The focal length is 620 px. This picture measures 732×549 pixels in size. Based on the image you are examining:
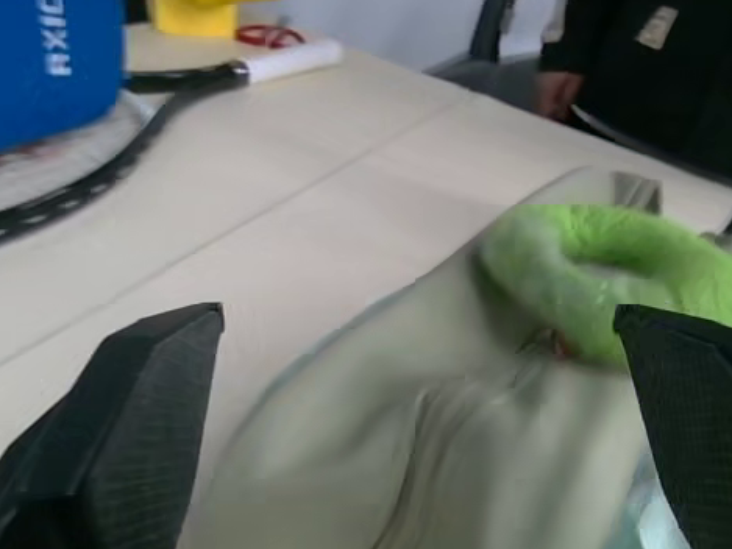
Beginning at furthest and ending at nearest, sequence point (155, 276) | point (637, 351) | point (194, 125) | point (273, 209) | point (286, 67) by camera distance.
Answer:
point (286, 67) → point (194, 125) → point (273, 209) → point (155, 276) → point (637, 351)

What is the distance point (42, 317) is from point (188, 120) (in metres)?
0.28

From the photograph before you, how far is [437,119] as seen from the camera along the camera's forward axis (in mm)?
714

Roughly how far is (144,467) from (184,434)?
0.040ft

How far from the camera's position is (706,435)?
76 millimetres

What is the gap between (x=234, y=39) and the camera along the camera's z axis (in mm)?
780

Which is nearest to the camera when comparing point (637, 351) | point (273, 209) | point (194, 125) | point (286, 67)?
point (637, 351)

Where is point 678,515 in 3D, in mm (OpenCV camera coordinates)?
(42, 33, 82)

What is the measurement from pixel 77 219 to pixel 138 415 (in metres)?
0.39

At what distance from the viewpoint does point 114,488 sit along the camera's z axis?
0.06 metres

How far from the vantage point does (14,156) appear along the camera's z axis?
44.5 centimetres

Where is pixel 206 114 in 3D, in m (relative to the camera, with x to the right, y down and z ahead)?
(-0.151, -0.152, 0.582)

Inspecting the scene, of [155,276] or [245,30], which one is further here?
[245,30]

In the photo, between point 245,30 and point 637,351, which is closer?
point 637,351

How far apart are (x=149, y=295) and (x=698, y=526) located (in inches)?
13.44

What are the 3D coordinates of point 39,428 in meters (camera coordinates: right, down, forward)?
(-0.034, 0.016, 0.063)

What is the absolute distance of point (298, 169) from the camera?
533mm

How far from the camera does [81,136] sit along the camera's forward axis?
48.6 centimetres

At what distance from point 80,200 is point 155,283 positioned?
9.2 centimetres

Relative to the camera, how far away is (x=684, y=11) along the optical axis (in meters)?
0.77

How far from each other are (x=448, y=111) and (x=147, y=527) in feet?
2.40

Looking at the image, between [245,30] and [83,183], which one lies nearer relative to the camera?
[83,183]

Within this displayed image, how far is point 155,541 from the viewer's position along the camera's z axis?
2.71 inches
